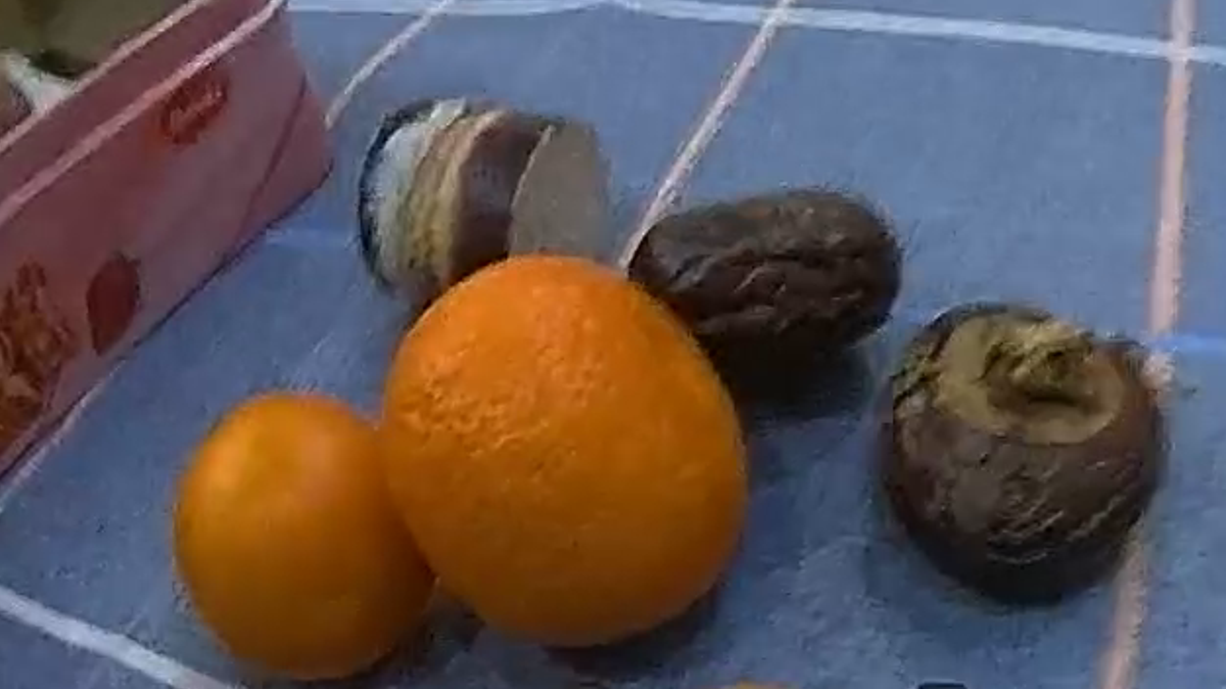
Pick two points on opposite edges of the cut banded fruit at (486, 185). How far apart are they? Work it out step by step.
True span ≈ 3.9 cm
Edge pixels: (360, 224), (599, 151)
Apparent span = √((599 − 360)² + (224 − 151)²) = 250 px
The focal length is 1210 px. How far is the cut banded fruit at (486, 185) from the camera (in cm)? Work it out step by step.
Depth = focal length × true span / apparent span = 1210 × 3.9 / 250 = 18.9 cm
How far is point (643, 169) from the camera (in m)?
0.22
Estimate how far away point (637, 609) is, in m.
0.13
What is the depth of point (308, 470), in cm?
13.5
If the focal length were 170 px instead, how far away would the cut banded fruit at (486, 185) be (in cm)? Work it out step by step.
Depth = focal length × true span / apparent span = 170 × 3.9 / 250 = 2.7 cm
